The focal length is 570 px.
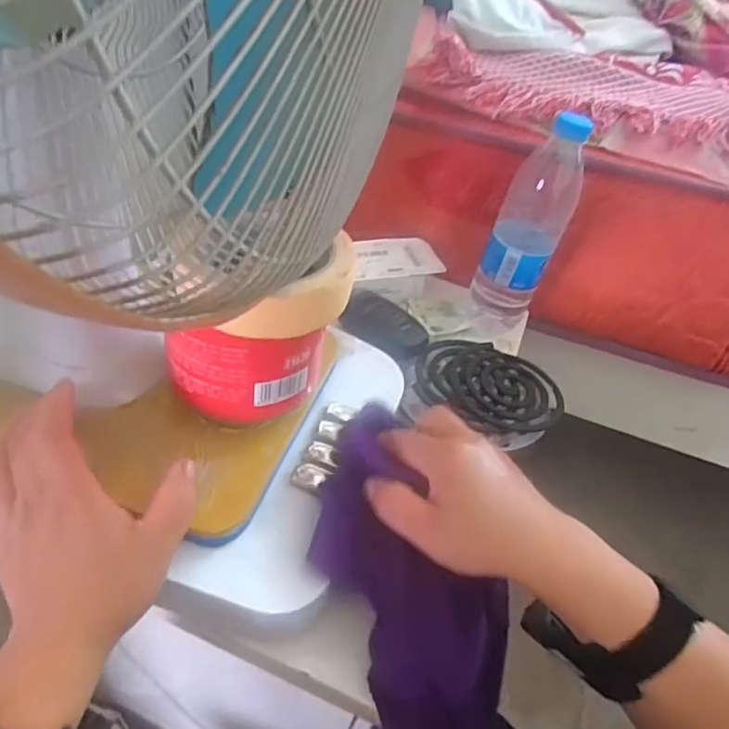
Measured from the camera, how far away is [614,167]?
57.6 cm

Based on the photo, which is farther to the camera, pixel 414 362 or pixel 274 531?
pixel 414 362

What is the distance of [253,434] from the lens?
388 millimetres

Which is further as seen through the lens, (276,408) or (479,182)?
(479,182)

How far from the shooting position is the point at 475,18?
635mm

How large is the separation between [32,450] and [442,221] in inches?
19.33

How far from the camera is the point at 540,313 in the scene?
2.207ft

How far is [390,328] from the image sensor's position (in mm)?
550

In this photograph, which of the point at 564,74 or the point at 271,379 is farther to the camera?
the point at 564,74

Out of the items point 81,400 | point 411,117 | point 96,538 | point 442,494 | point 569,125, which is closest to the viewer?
point 96,538

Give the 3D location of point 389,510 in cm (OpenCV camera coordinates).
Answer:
(1.5, 8.9, 34.7)

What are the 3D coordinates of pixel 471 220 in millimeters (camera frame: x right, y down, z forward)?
(121, -163, 646)

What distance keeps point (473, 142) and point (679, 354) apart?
1.085 ft

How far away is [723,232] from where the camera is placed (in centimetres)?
57.3

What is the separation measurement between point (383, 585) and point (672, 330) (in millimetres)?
471

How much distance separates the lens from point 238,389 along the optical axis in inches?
13.72

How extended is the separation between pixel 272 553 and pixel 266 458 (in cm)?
6.2

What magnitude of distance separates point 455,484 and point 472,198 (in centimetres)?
40.0

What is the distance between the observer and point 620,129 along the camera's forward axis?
0.597 meters

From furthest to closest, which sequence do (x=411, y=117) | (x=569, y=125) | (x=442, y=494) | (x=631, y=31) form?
(x=631, y=31) → (x=411, y=117) → (x=569, y=125) → (x=442, y=494)

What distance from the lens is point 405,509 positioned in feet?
1.126

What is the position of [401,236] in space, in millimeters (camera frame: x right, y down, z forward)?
(43, -151, 677)
